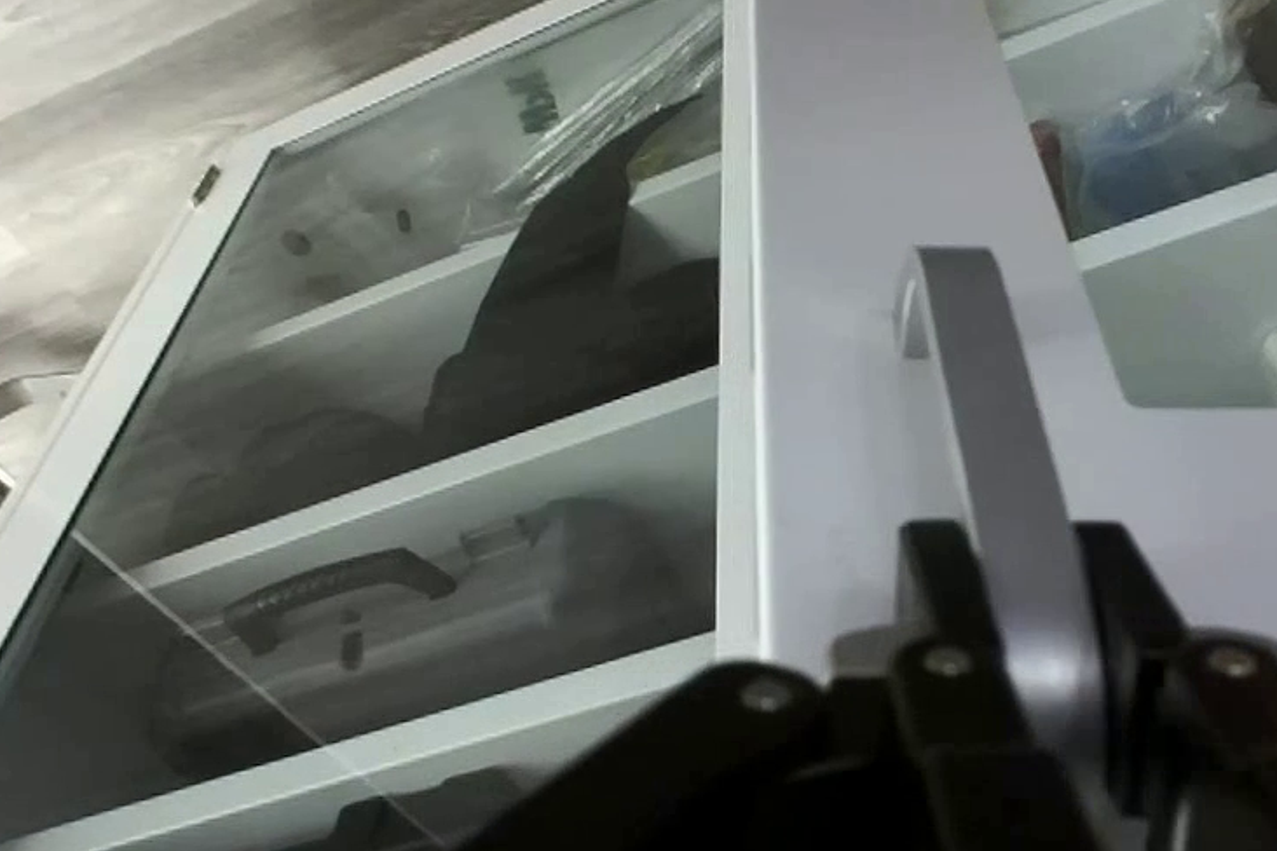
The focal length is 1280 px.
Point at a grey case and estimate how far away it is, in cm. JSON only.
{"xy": [388, 637], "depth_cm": 76.6}
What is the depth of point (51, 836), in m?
0.694
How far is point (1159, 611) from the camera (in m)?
0.144
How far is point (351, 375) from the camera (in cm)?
103.6
